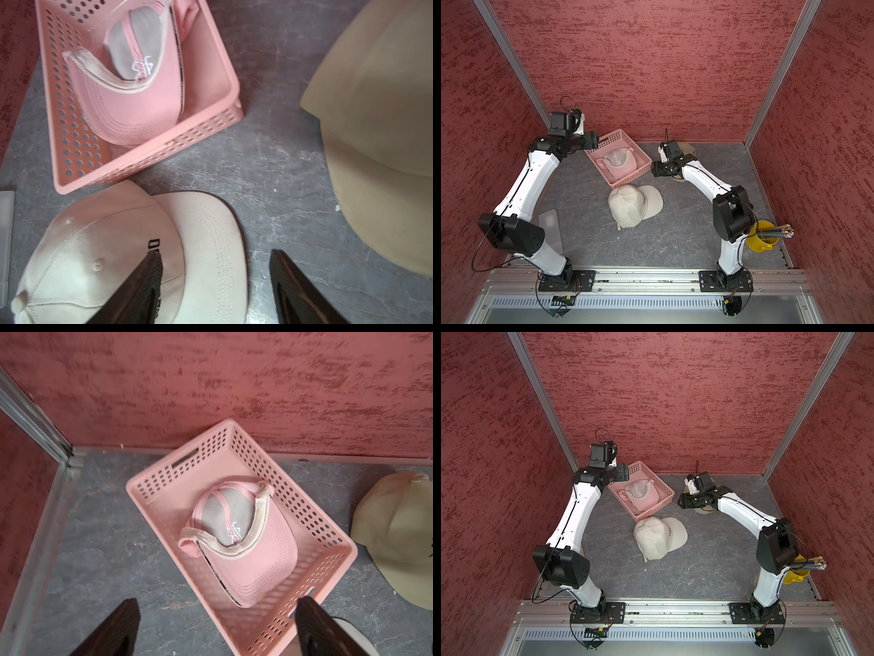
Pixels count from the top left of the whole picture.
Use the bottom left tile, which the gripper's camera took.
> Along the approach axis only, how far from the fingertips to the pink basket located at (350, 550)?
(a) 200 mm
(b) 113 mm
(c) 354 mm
(a) 200 mm
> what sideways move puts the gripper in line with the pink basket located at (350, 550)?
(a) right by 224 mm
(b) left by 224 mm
(a) right by 224 mm
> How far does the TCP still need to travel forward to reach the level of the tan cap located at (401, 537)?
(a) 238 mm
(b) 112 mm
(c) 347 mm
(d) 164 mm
(a) 238 mm
